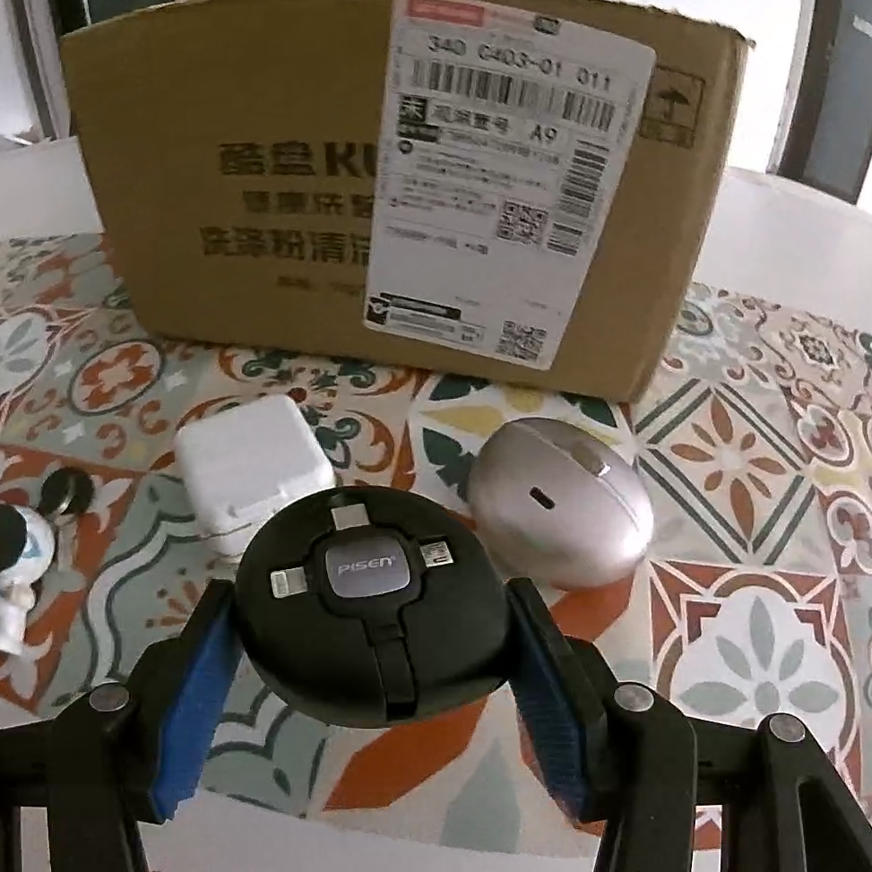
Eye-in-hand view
Which one is closer up, the round black gadget near column 373, row 614 or the cardboard box near column 228, row 120? Reply in plain English.

From the camera's viewpoint, the closer of the round black gadget near column 373, row 614 and the cardboard box near column 228, row 120 is the round black gadget.

teleop here, will the round black gadget near column 373, row 614 fit between the pads at 1.4 inches open? True or false?

false

